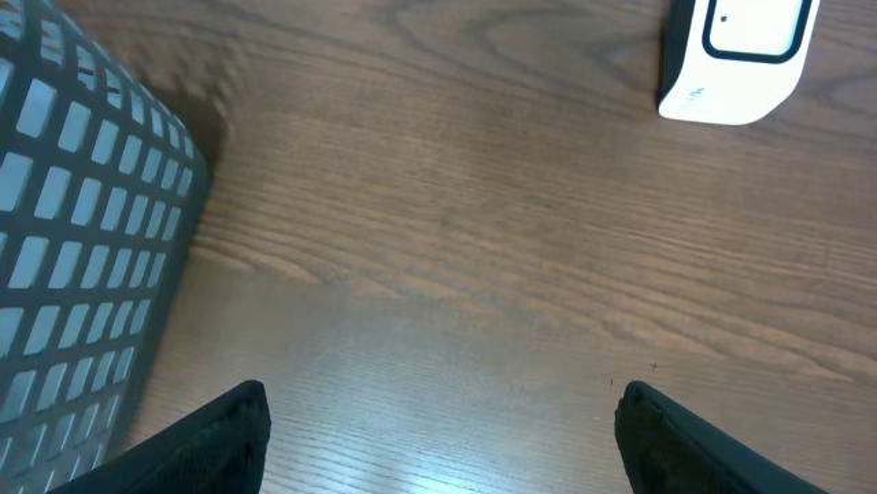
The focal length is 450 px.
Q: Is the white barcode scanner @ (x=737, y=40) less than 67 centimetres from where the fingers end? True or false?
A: true
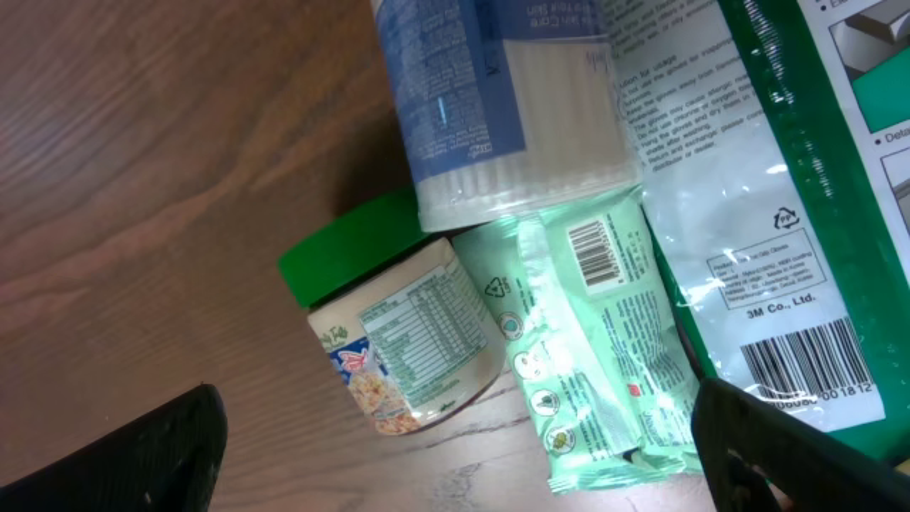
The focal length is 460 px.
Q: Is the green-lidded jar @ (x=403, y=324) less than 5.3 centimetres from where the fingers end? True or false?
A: false
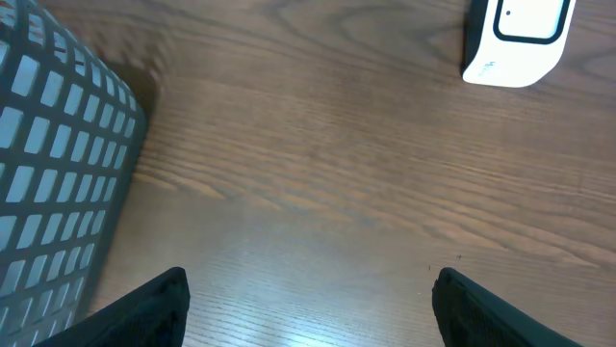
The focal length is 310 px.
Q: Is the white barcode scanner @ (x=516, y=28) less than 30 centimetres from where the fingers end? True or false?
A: false
